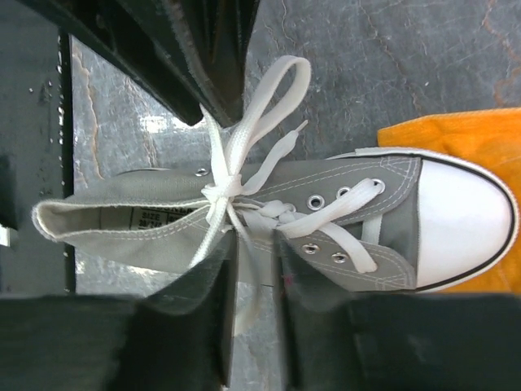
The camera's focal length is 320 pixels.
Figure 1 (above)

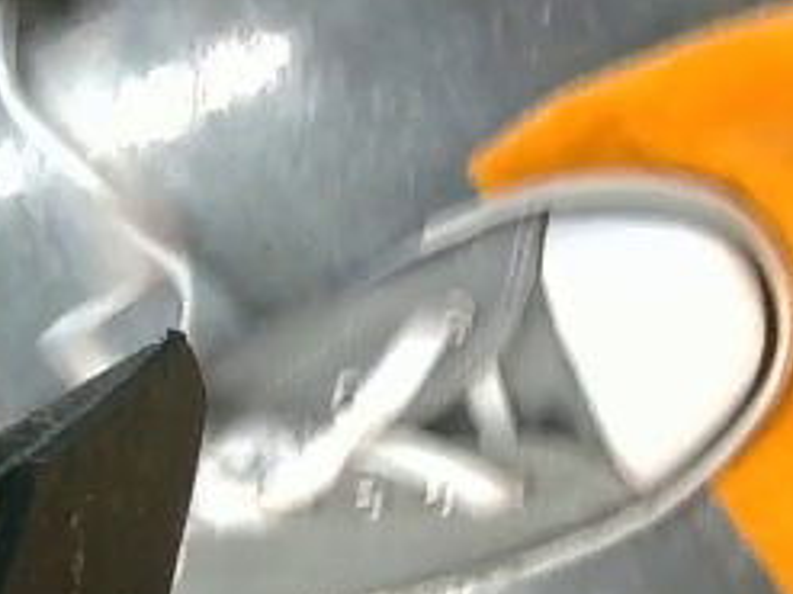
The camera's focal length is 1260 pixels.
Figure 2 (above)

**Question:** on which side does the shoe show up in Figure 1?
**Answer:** Right.

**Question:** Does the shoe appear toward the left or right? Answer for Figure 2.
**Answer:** Right.

